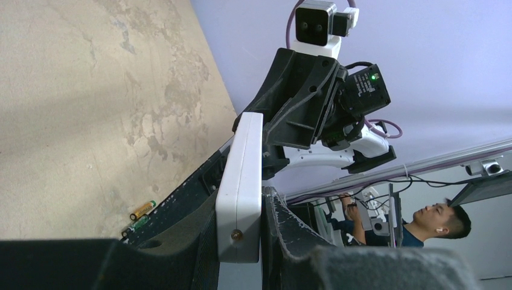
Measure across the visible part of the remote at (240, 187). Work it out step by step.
Real size: about 1.8 cm
Opposite edges: (219, 187), (260, 187)
Size in the image = 260 - 219 = 41 px
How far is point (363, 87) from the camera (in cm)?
33.4
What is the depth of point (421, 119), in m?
0.748
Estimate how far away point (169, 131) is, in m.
0.473
